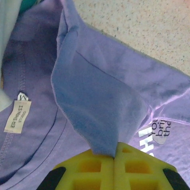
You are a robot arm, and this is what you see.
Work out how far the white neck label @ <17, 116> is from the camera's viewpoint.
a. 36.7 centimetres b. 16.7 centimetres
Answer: b. 16.7 centimetres
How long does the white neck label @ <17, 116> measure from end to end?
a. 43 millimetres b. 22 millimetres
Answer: a. 43 millimetres
